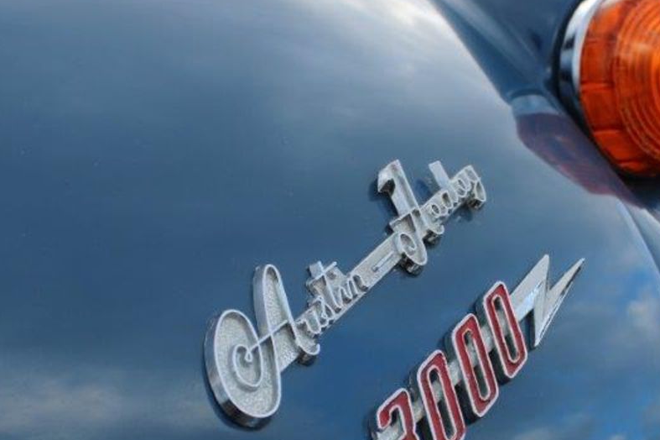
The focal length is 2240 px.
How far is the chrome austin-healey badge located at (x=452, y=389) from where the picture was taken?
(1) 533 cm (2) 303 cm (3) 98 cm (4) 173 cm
(3)
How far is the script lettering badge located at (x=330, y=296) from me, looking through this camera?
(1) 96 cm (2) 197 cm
(1)
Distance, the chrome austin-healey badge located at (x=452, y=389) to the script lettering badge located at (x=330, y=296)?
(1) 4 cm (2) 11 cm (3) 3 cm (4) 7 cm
(4)
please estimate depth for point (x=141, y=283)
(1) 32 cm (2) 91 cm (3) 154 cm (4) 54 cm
(2)
